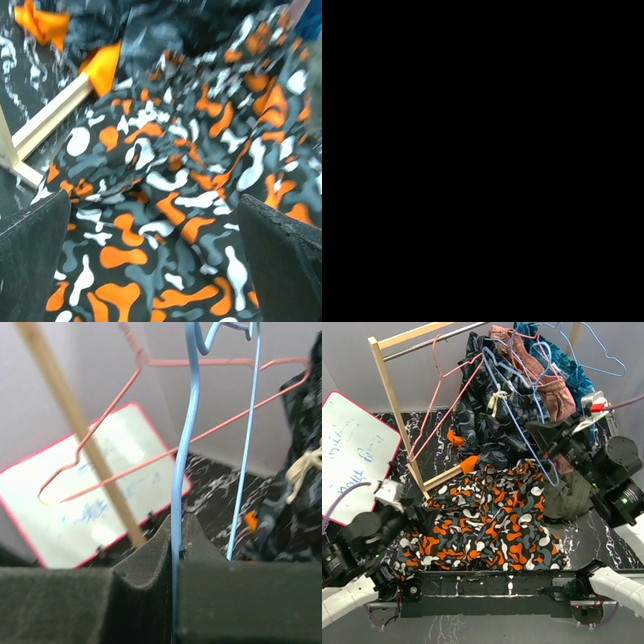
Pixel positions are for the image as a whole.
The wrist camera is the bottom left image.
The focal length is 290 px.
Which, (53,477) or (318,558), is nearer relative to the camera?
(318,558)

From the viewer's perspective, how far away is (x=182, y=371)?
874 mm

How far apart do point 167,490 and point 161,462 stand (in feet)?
0.268

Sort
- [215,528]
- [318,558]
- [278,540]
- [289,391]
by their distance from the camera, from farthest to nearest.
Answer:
[215,528] > [278,540] > [289,391] > [318,558]

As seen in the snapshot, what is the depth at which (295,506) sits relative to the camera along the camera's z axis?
0.370 m

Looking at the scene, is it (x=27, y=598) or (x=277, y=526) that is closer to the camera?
(x=27, y=598)

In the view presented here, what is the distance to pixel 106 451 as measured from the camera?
793 millimetres

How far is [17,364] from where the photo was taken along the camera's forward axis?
71.5cm

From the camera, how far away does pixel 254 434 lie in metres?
0.795

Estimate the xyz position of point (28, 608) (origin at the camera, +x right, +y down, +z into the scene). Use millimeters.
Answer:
(-14, 13, 33)

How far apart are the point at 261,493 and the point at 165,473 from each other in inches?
10.56

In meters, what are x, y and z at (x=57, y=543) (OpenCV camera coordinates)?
(-0.247, 0.147, 0.734)

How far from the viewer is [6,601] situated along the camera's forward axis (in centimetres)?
3.3

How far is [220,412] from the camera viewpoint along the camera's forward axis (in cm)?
85.0

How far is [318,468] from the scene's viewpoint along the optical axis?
0.353 metres

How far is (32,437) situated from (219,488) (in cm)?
51.7

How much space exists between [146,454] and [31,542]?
1.164ft
